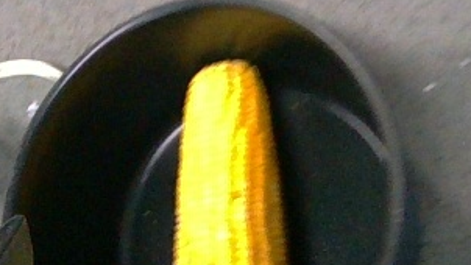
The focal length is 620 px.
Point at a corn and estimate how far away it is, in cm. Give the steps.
Pixel: (230, 228)
Opposite edges: (173, 235), (286, 235)
Span in the image = 286 − 173 = 113 px
Real span ≈ 5.0 cm
Depth = focal length × real span ÷ span in the image = 620 × 5.0 ÷ 113 = 27.4 cm
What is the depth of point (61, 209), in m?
0.298
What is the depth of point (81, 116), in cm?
30.1
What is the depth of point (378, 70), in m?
0.316
